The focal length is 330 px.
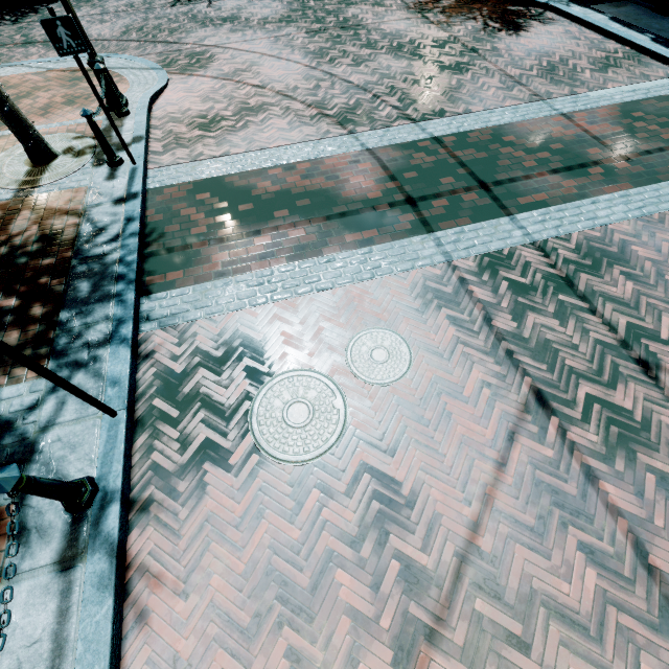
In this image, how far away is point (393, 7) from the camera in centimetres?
1098

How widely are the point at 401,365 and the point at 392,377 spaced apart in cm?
20

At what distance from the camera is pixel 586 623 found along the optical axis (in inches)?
100

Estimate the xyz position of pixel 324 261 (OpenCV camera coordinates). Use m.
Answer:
(-0.14, -1.02, 4.71)

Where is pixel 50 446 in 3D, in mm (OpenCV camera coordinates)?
(-2769, 1096, 3264)

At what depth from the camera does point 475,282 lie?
14.5 feet

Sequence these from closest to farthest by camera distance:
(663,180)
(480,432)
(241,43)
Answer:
1. (480,432)
2. (663,180)
3. (241,43)

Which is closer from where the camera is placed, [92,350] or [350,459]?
[350,459]

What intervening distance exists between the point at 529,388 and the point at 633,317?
1.78 metres

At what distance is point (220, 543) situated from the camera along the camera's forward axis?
9.53ft

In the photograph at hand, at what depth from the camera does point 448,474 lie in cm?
315

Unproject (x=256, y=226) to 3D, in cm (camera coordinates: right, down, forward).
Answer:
(-120, -167, 517)

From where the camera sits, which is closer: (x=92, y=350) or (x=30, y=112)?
(x=92, y=350)

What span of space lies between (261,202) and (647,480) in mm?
5898

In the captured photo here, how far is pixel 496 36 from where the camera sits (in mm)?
9266

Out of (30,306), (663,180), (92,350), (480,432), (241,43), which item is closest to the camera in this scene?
(480,432)

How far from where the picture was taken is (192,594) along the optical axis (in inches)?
107

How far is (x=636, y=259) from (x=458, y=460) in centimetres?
391

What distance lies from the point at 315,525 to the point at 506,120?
26.0 feet

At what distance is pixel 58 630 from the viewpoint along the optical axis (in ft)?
8.22

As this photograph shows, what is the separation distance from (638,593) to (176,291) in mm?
5545

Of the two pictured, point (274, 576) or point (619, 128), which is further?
point (619, 128)

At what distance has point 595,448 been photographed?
3234 mm
